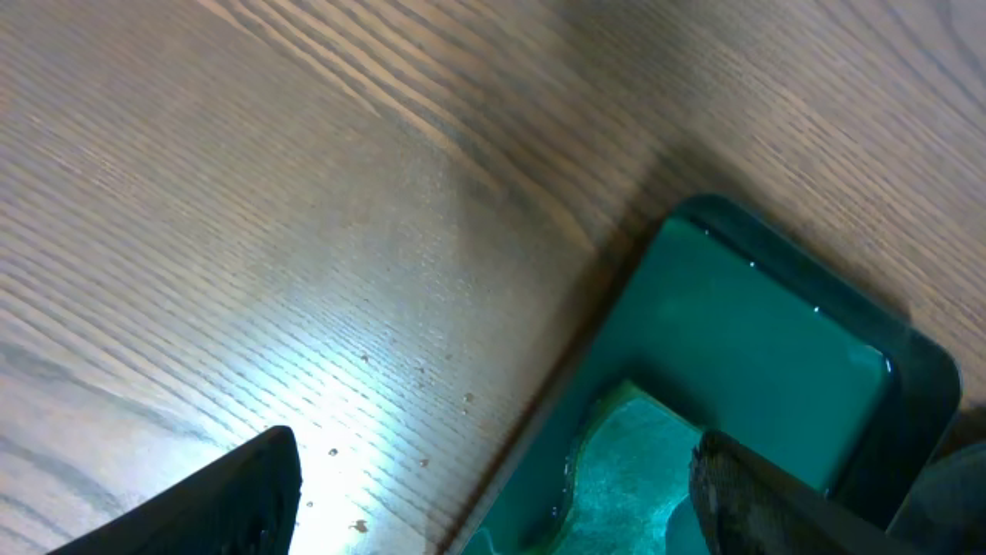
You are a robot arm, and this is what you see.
[request] Straight-line distance, gripper fingertips to the dark green rectangular tray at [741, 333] (centimetres)? Reply in plain English.
[reply] The gap is 23.5 cm.
